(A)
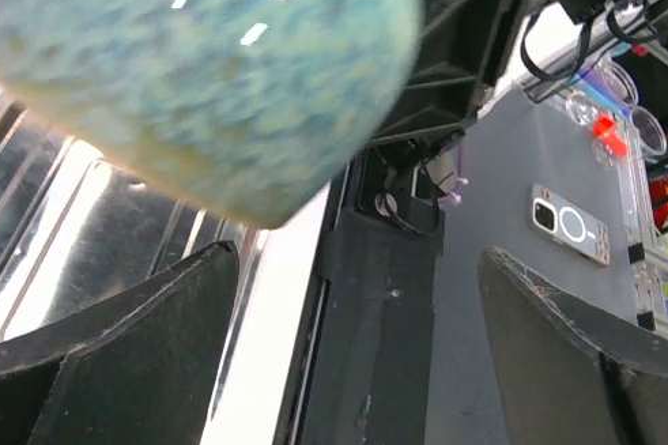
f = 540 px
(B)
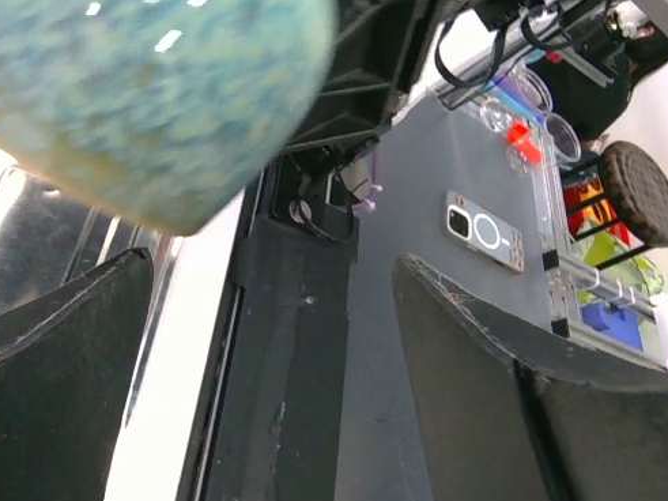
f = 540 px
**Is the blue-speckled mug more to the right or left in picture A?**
left

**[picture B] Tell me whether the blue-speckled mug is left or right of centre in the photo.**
left

